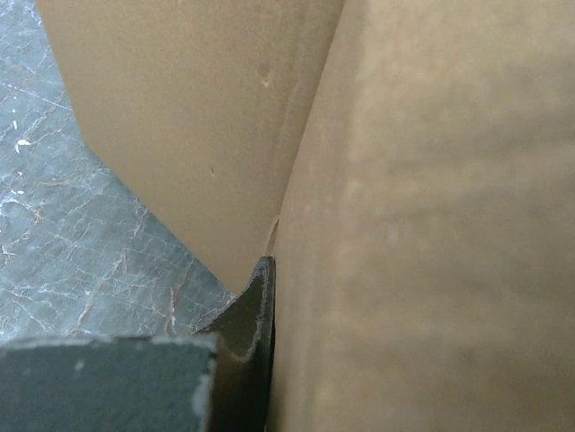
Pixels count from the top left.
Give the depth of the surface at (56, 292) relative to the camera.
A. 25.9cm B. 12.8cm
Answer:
A
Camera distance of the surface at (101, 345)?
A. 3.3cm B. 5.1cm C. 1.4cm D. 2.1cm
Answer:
A
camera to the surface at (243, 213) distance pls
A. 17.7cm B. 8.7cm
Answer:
A
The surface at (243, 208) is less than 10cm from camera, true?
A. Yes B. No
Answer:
B
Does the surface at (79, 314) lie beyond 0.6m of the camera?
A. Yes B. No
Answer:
B
